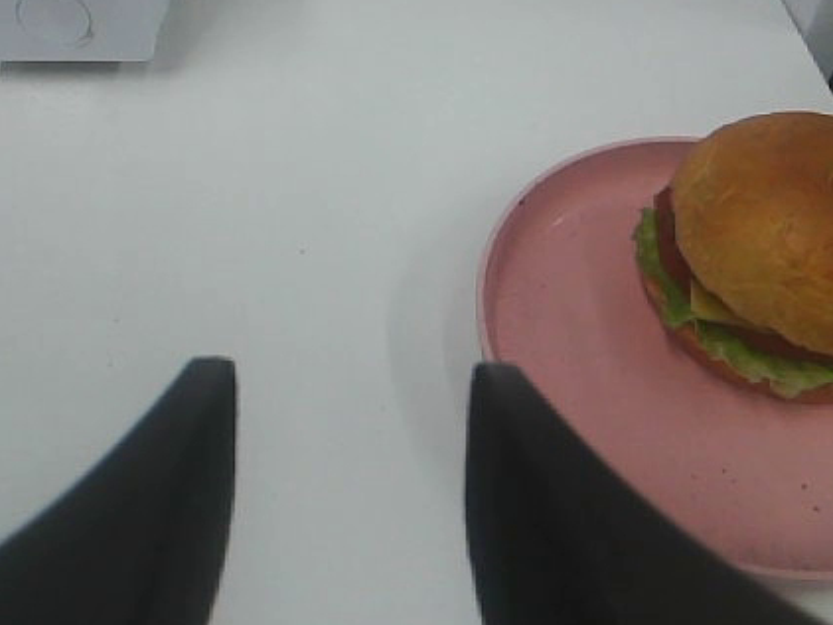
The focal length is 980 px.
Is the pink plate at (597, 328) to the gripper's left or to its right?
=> Right
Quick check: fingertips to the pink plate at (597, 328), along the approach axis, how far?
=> 25.4 centimetres
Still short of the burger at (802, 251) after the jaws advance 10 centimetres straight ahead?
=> Yes
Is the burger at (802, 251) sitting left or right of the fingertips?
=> Right
